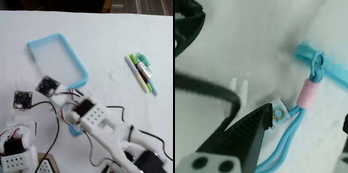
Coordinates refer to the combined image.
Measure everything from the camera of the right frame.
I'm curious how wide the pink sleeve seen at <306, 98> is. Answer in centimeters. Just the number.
1.5
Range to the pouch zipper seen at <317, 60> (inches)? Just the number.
6.5
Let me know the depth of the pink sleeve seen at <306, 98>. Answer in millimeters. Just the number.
168
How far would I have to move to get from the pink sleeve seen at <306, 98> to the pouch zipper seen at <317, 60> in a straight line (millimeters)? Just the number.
40
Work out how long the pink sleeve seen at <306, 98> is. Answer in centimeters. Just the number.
2.9
